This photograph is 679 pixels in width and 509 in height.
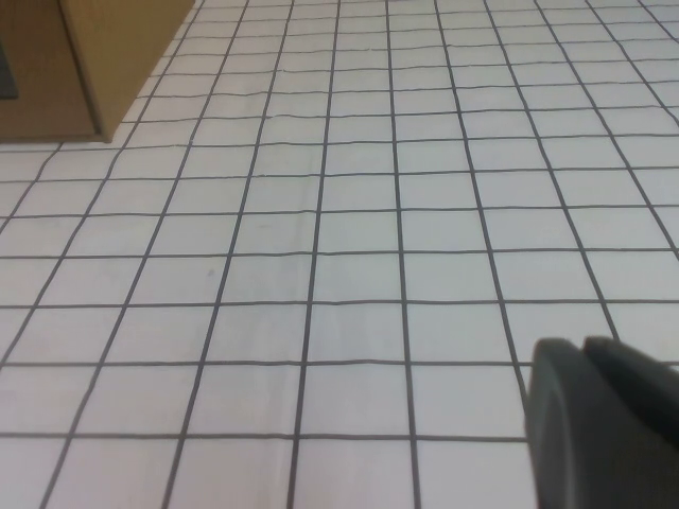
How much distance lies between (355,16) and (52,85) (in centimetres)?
31.1

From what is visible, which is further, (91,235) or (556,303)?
(91,235)

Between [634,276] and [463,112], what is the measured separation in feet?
0.618

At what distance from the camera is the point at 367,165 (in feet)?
1.362

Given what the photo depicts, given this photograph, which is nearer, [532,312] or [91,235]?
[532,312]

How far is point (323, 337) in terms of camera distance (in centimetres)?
30.2

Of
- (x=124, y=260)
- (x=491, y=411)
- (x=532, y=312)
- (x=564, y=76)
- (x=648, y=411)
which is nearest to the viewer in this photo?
(x=648, y=411)

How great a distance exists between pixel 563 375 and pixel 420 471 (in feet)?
0.531

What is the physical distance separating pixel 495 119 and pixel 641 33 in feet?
0.656

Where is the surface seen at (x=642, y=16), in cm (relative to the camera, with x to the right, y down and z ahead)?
(27.8, -21.9, 57.6)

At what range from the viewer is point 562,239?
346mm

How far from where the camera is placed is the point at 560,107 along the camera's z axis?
0.457 m

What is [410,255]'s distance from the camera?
0.344 meters

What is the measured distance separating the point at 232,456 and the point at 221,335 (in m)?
0.067

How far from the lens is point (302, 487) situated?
0.800 ft

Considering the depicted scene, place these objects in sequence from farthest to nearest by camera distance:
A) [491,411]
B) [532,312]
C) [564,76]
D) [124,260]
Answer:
[564,76] → [124,260] → [532,312] → [491,411]

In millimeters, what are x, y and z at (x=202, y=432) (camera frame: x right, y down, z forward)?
(-53, 71, 266)

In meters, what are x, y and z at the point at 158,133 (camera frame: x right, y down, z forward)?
(-0.124, -0.093, 0.466)

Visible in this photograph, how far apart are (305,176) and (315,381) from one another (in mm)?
167

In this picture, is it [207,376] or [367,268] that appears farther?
[367,268]

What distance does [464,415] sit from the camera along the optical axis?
0.264 meters

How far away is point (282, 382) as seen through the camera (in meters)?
0.283

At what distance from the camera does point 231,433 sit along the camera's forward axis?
0.868 feet
